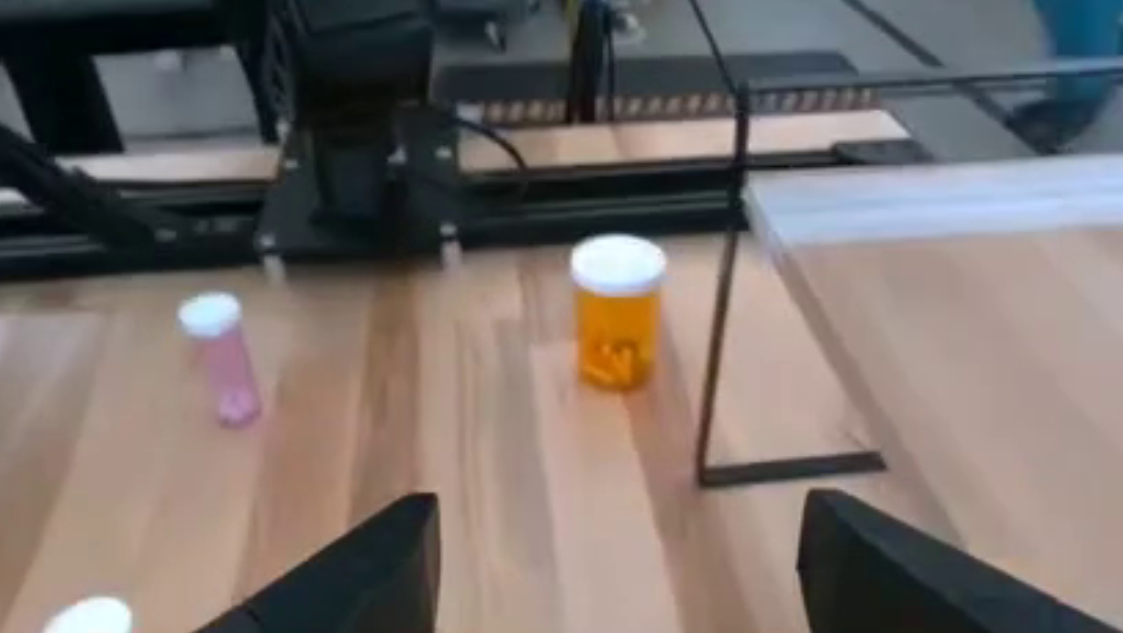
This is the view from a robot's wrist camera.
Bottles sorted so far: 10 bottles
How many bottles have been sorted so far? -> So far, 10 bottles have been sorted.
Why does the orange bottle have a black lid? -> The lid on the orange bottle is actually white, not black.
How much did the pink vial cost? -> I can't tell from a photo.
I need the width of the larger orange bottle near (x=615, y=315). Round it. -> 4 cm
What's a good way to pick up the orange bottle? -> Grip it gently around its sides and keep it upright as you lift.
